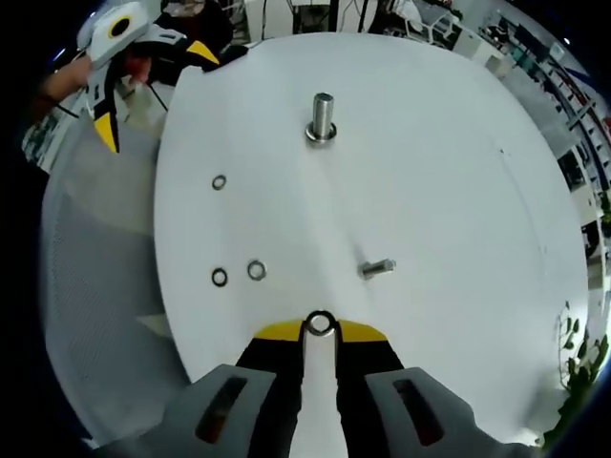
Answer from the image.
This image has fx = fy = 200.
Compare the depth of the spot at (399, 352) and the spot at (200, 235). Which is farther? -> The spot at (200, 235).
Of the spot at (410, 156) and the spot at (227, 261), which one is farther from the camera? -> The spot at (410, 156).
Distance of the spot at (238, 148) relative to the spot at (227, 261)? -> 13.6 cm.
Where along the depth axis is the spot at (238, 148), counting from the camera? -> 21.9 cm.
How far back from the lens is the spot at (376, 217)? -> 19.6 cm.
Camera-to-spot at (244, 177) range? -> 20.8 cm.
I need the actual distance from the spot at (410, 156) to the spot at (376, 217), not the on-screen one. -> 10.0 cm.
